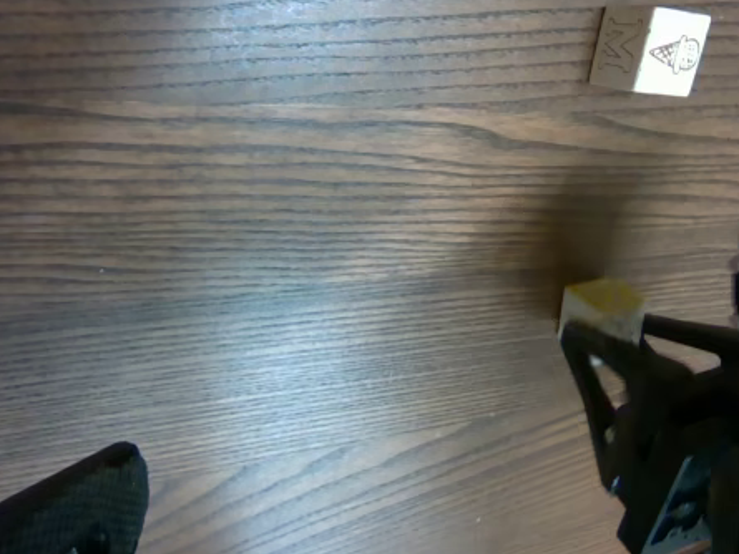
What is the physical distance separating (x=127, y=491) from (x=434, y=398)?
20.4 cm

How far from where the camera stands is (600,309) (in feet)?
0.802

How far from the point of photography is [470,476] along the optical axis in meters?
0.310

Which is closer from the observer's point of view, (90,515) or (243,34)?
(90,515)

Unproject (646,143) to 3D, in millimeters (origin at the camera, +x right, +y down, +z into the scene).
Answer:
(133, -64, 247)

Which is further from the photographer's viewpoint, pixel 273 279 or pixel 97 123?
pixel 273 279

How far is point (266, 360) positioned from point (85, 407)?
2.80 inches

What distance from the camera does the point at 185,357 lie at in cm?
22.6

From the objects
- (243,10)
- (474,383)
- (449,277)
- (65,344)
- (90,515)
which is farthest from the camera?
(474,383)

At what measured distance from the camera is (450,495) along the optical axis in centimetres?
31.1

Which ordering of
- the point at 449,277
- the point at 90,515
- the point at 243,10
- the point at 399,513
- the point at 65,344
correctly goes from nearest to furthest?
the point at 90,515 → the point at 243,10 → the point at 65,344 → the point at 449,277 → the point at 399,513

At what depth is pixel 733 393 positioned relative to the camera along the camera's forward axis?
18.0 cm

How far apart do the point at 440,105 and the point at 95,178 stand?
0.126 m

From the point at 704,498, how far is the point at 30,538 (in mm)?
99

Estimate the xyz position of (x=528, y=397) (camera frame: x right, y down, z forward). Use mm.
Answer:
(90, 68, 296)

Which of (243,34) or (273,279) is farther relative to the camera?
(273,279)

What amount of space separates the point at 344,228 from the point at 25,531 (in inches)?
6.49

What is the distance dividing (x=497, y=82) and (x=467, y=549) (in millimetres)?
283

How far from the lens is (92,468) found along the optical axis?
0.273 ft

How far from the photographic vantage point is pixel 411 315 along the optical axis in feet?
0.819

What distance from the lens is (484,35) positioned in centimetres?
20.4

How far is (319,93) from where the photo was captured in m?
0.197

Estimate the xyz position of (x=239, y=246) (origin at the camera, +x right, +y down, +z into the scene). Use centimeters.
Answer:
(-4.9, -1.2, 21.3)
